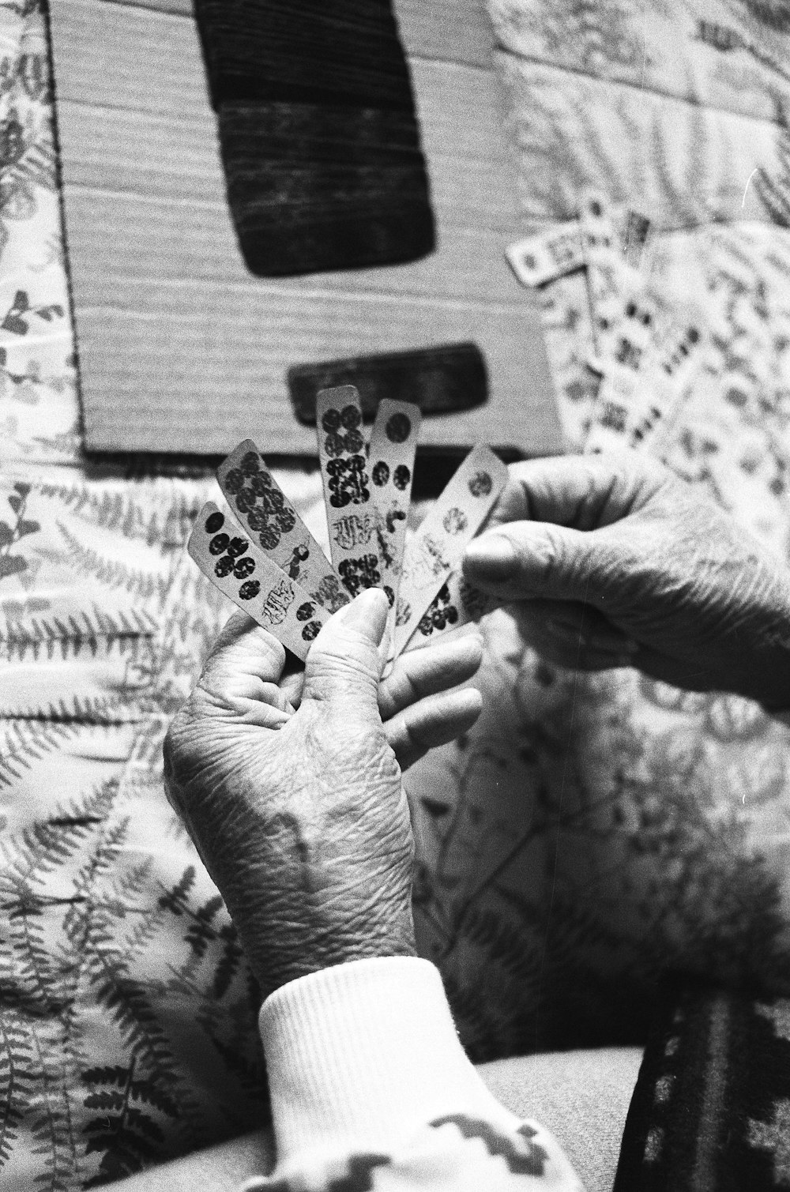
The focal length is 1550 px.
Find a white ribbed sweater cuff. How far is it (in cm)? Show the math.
Pixel: (365, 1058)
Endpoints: (267, 1061), (464, 1054)
Size in the image = √((464 - 267)² + (1061 - 1054)²) = 197 px
True size ≈ 6.8 cm
Distance from the camera = focal length × true size / size in the image = 1550 × 6.8 / 197 = 53.5 cm
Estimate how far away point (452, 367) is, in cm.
78.6
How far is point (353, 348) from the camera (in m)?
0.771
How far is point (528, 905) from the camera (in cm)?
72.6
